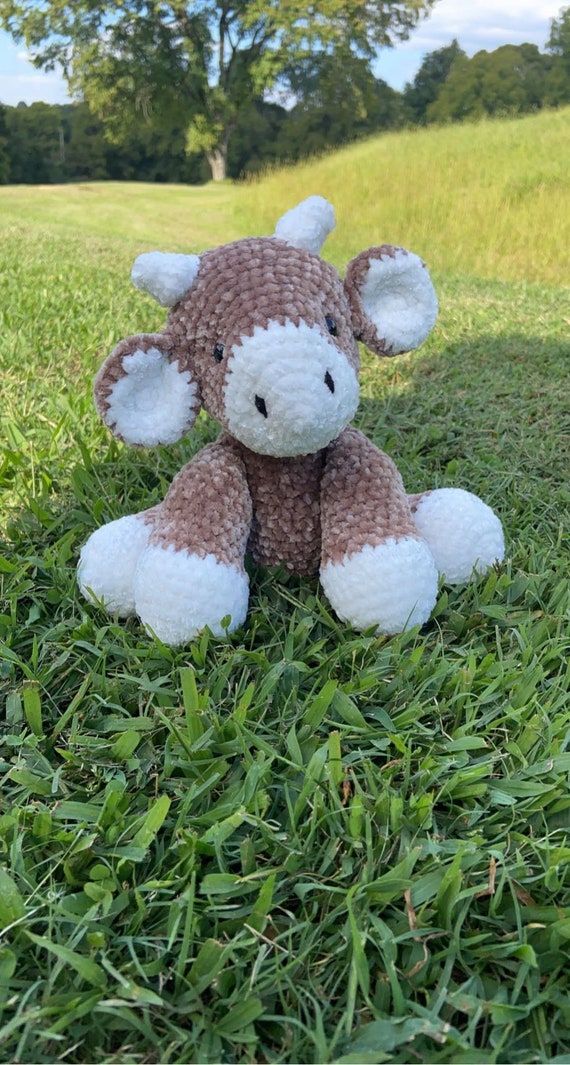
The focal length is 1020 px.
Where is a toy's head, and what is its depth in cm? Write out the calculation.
Location: (264, 337)
Edges: (98, 400), (427, 276)
Span in pixels = √((427 - 98)² + (400 - 276)²) = 352 px
Physical span ≈ 22.3 cm
Distance = focal length × physical span / span in pixels = 1020 × 22.3 / 352 = 64.6 cm
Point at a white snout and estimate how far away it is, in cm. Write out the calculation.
Location: (289, 390)
Edges: (259, 453), (318, 326)
Span in pixels = √((318 - 259)² + (453 - 326)²) = 140 px
Physical span ≈ 8.3 cm
Distance = focal length × physical span / span in pixels = 1020 × 8.3 / 140 = 60.5 cm
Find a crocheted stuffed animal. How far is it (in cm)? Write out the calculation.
Location: (277, 439)
Edges: (242, 621), (280, 218)
Span in pixels = √((280 - 242)² + (621 - 218)²) = 405 px
Physical span ≈ 26.1 cm
Distance = focal length × physical span / span in pixels = 1020 × 26.1 / 405 = 65.7 cm
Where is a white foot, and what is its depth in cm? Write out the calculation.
Location: (188, 593)
Edges: (134, 586), (246, 603)
Span in pixels = √((246 - 134)² + (603 - 586)²) = 113 px
Physical span ≈ 7.1 cm
Distance = focal length × physical span / span in pixels = 1020 × 7.1 / 113 = 64.1 cm
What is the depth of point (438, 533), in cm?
71.7
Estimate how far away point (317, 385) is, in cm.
60.0
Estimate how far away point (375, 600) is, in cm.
64.7
